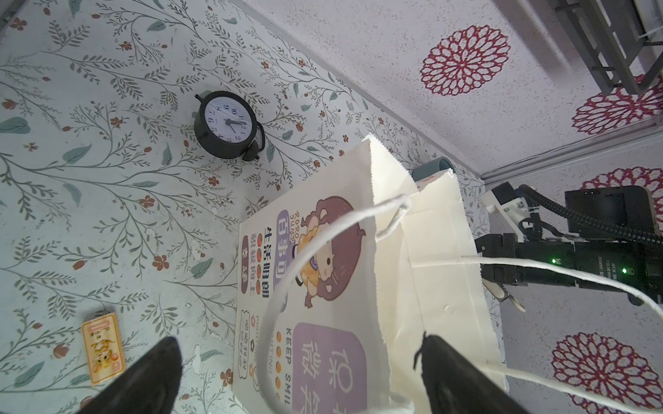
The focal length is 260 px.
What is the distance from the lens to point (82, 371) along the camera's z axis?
236 mm

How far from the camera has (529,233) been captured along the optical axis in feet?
1.350

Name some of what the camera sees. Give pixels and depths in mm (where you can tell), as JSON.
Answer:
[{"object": "black clock", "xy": [225, 125], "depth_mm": 358}, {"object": "handle", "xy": [396, 205]}]

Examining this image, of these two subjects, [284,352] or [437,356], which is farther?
[284,352]

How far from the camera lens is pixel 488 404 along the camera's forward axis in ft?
0.219

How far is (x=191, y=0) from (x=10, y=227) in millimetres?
407

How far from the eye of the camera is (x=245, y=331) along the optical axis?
0.308 metres

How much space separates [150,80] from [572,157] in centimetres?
104.3

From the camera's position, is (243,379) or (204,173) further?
(204,173)

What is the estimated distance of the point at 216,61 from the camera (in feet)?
1.356

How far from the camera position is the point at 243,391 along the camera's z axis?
0.949 feet

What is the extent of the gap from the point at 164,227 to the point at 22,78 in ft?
0.733

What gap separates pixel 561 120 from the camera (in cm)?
72.8

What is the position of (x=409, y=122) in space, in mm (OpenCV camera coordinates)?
(215, -228, 754)

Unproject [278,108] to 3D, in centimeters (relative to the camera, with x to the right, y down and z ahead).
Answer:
(-10.3, -17.3, 47.0)

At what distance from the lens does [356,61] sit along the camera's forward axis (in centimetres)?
61.3

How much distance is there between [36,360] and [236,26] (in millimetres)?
526

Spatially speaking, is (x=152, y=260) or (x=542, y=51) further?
(x=542, y=51)
